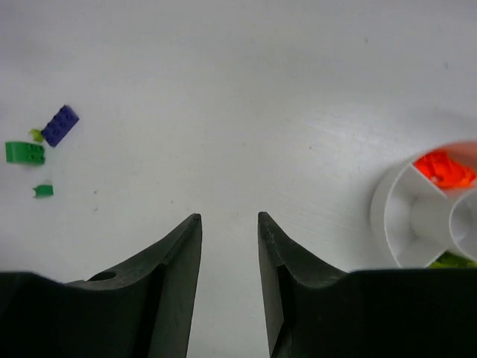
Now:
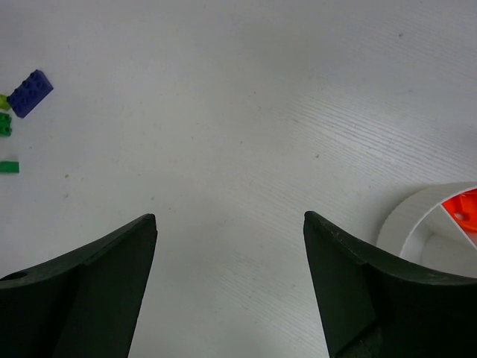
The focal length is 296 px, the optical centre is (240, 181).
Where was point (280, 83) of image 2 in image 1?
[271, 91]
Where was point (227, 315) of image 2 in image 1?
[248, 297]
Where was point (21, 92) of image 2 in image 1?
[53, 125]
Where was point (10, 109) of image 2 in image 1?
[43, 140]
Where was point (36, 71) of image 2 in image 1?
[64, 106]
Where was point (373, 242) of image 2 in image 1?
[368, 214]
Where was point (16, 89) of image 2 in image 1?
[48, 123]
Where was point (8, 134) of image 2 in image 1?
[43, 162]
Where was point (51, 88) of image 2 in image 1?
[77, 118]
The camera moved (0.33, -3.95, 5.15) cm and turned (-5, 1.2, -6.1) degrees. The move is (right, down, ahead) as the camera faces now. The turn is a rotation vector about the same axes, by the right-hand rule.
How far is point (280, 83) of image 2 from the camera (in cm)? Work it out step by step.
Same point in image 1: (271, 91)
Lens distortion: small
Corrected for the turn = (271, 91) rotated by (5, -1.2, 6.1) degrees = (277, 66)
Shift in y = 66 − 83 = -17 px
Pixels from centre = 66 − 181 = -115 px
Depth = (focal length × move down − pixels from centre × move ahead) / shift = (296 × (-3.95) − (-115) × 5.15) / (-17) = (-1169.2 − (-592.25)) / (-17) = -576.95 / (-17) = 33.9 cm
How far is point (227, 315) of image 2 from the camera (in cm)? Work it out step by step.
Same point in image 1: (248, 297)
Lens distortion: small
Corrected for the turn = (248, 297) rotated by (5, -1.2, 6.1) degrees = (231, 268)
Shift in y = 268 − 315 = -47 px
Pixels from centre = 268 − 181 = 87 px
Depth = (focal length × move down − pixels from centre × move ahead) / shift = (296 × (-3.95) − 87 × 5.15) / (-47) = (-1169.2 − 448.05) / (-47) = -1617.25 / (-47) = 34.4 cm
